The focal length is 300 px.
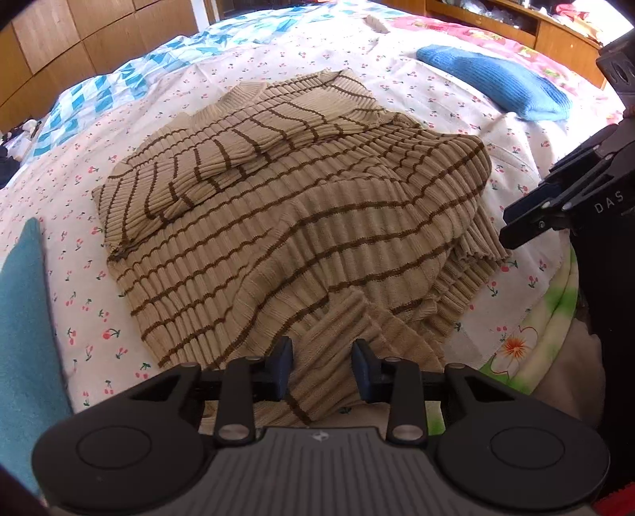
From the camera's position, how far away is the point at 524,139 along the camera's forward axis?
0.957 ft

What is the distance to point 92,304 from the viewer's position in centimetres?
21.8

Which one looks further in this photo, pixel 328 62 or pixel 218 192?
pixel 328 62

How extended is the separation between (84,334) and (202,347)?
14.2cm

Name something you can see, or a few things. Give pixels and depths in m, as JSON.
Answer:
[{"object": "striped sweater", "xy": [294, 222], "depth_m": 0.202}, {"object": "blue knit", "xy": [496, 83], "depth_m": 0.322}]

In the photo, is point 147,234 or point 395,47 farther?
point 395,47

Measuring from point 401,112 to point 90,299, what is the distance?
424 mm

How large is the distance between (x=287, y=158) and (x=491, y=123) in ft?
0.909

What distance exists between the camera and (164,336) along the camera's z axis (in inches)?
7.33

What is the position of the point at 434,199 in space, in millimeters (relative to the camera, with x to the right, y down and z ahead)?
(88, -58, 209)

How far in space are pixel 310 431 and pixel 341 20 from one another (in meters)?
0.923

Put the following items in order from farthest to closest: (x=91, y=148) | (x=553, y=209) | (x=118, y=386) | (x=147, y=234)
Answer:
1. (x=91, y=148)
2. (x=147, y=234)
3. (x=118, y=386)
4. (x=553, y=209)

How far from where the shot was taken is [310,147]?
0.289 m

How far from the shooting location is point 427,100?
351 millimetres

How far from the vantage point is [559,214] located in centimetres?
14.0

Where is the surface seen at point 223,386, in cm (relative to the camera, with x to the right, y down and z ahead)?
(-2.8, 3.3, 7.9)

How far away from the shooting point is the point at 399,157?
265 millimetres

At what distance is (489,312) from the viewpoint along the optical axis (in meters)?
0.201
